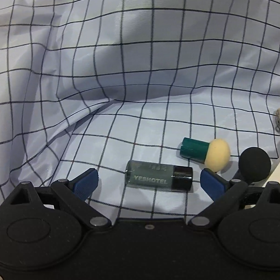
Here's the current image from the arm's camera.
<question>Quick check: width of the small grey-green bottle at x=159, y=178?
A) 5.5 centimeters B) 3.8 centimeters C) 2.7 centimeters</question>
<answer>C) 2.7 centimeters</answer>
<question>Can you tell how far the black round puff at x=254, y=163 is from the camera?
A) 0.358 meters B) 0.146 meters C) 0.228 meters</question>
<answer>B) 0.146 meters</answer>
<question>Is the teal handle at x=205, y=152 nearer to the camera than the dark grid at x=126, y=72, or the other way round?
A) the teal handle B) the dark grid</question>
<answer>A) the teal handle</answer>
